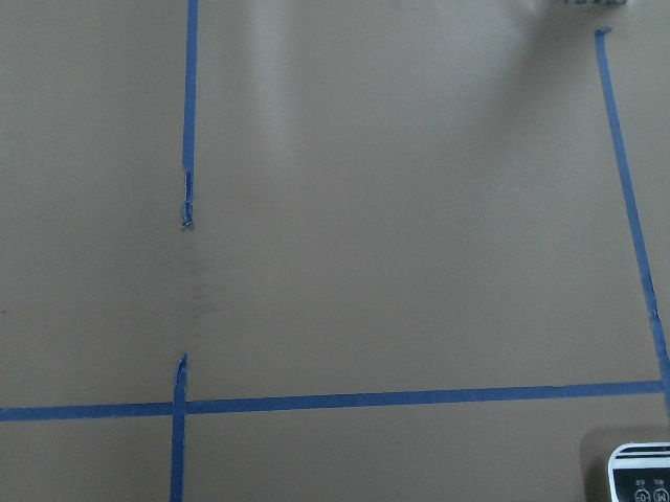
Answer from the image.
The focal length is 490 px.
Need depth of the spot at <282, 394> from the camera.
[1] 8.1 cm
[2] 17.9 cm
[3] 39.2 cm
[3] 39.2 cm
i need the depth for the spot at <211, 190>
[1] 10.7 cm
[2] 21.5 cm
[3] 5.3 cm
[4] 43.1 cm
[4] 43.1 cm
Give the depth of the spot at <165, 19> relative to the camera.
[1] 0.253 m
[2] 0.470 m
[2] 0.470 m
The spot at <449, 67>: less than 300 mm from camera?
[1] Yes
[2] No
[2] No
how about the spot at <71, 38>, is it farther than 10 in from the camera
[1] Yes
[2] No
[1] Yes
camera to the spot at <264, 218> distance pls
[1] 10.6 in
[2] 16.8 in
[2] 16.8 in
